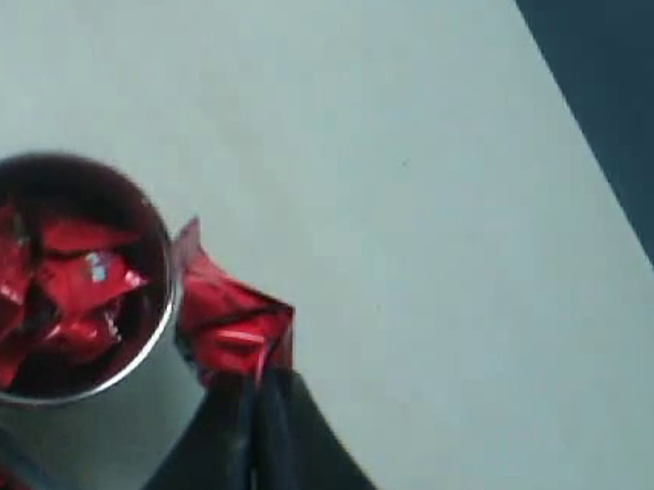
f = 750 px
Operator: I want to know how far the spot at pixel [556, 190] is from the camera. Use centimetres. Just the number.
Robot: 37.1
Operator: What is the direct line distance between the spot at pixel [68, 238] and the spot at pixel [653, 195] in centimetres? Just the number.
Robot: 31.2
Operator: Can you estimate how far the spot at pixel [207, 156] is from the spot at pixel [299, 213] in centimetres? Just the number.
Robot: 4.4
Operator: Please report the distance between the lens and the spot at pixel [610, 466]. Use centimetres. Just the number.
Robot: 35.9
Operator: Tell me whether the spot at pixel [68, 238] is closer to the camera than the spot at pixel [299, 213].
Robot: yes
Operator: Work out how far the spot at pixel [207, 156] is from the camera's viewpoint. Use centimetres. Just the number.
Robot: 29.5
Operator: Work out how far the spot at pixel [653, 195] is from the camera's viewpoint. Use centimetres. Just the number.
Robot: 40.9
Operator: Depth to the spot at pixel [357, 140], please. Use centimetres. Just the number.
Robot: 32.6
